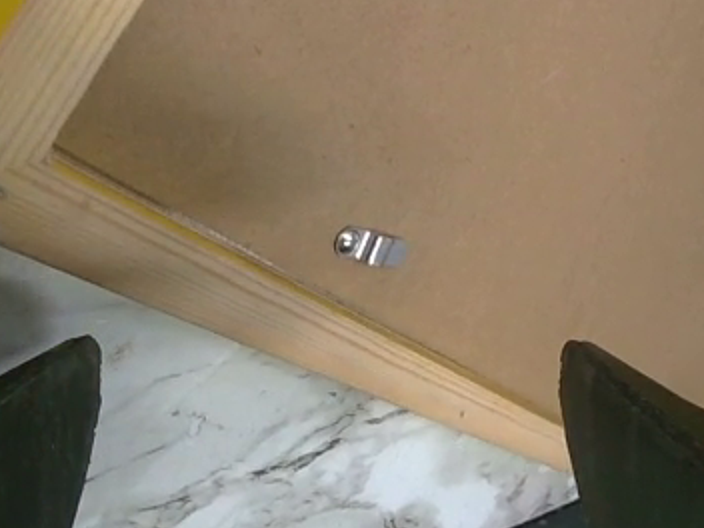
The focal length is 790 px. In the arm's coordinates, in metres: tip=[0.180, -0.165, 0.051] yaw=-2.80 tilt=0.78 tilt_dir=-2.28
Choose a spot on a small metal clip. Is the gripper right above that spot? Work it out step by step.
Small metal clip: pixel (365, 247)
Spot straight below the gripper: (241, 292)
Offset right in the image: about 0.040 m
Offset up in the image: about -0.006 m, after correcting for the viewing angle (in raw pixels, the point is above the landing spot)
Image right, in the arm's axes = (cos(yaw), sin(yaw)) = (cos(-2.80), sin(-2.80)) = (-0.942, -0.335)
Image up, in the arm's axes = (-sin(yaw), cos(yaw)) = (0.335, -0.942)
Move = offset right * image right + offset up * image up = 0.040 * (-0.942, -0.335) + (-0.006) * (0.335, -0.942) = (-0.040, -0.008) m
Target = tip + move = (0.180, -0.165) + (-0.040, -0.008) = (0.140, -0.173) m
Length of the move = sqrt((-0.040)^2 + (-0.008)^2) = 0.041 m
Lined up (within 0.02 m)? 0.041 >= 0.02, so no
